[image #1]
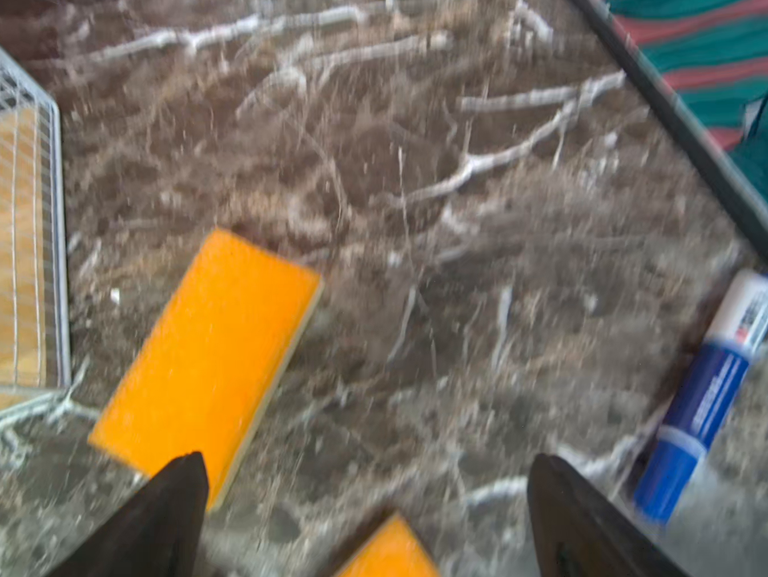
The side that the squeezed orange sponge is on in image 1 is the left.
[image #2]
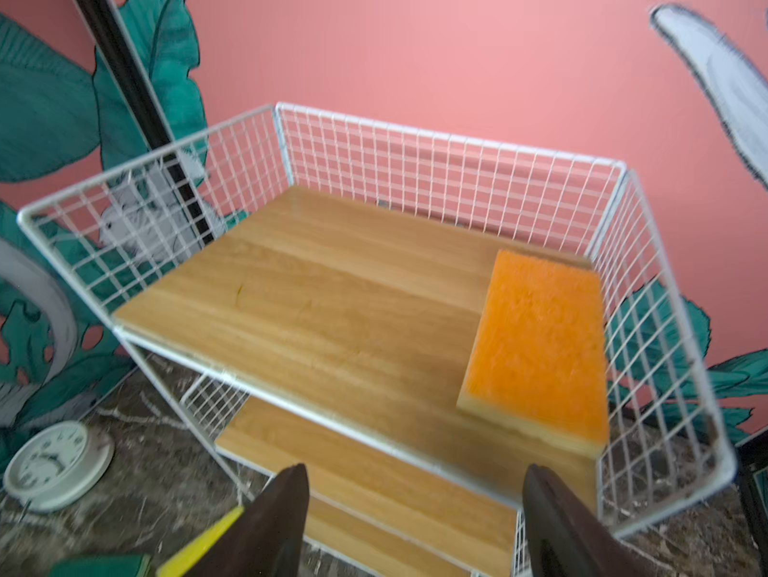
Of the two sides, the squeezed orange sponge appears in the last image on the right.
